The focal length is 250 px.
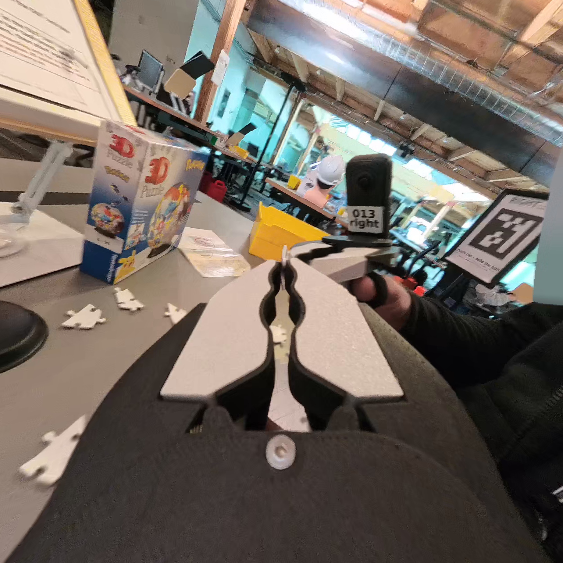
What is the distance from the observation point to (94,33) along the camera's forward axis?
0.332 m

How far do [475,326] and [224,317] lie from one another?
40.2 centimetres

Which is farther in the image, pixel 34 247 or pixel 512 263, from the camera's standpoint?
pixel 512 263

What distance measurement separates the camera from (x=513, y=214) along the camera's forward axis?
0.785 m

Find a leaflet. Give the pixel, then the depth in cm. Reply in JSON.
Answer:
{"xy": [211, 255], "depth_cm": 54.6}

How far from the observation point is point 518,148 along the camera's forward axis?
3468mm

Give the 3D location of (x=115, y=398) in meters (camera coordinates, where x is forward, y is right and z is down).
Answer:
(0.063, -0.042, 0.030)

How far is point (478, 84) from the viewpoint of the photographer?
290.4cm

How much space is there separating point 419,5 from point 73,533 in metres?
4.482

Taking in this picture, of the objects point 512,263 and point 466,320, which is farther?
point 512,263

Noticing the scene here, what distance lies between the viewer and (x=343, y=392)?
0.209ft

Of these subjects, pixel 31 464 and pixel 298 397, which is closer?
pixel 298 397

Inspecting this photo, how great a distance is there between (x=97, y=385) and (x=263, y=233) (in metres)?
0.472

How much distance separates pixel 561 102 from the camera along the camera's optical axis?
283.6 centimetres

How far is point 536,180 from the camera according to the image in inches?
142.05

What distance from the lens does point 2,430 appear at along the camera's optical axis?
171 mm

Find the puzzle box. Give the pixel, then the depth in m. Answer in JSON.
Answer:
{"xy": [142, 201], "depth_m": 0.302}

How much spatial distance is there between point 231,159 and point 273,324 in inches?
153.97

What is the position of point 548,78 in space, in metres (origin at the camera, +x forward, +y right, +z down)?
(2.863, 3.124, -2.375)
